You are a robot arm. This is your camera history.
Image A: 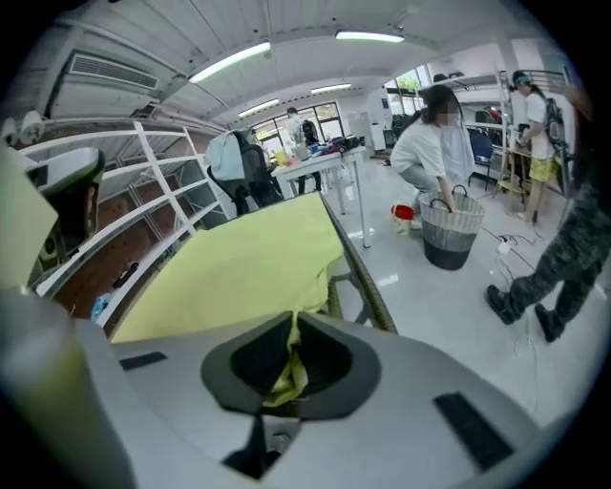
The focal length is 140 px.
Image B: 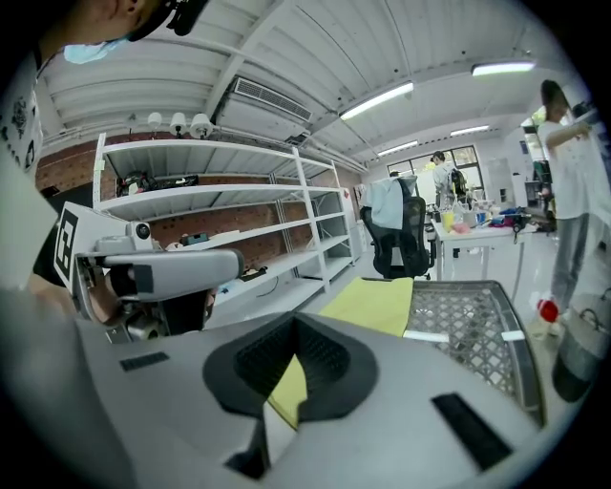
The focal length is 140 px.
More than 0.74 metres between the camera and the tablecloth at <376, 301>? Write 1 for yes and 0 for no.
0

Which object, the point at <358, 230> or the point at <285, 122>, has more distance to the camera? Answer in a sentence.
Depth comparison of the point at <358, 230> and the point at <285, 122>: the farther is the point at <358, 230>.

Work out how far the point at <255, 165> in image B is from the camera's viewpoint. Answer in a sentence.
The camera is separated from the point at <255, 165> in image B by 1.65 metres.

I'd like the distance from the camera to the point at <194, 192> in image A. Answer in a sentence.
From where the picture was taken, the point at <194, 192> in image A is about 2.17 metres away.

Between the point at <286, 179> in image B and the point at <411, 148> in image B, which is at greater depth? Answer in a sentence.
Of the pair the point at <286, 179> in image B and the point at <411, 148> in image B, the one farther out is the point at <411, 148> in image B.

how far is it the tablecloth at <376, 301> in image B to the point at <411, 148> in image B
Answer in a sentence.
The Euclidean distance from the tablecloth at <376, 301> in image B to the point at <411, 148> in image B measures 5.98 metres.

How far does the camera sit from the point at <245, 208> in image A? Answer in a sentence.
Along the camera's viewing axis, the point at <245, 208> in image A is 1.22 metres out.

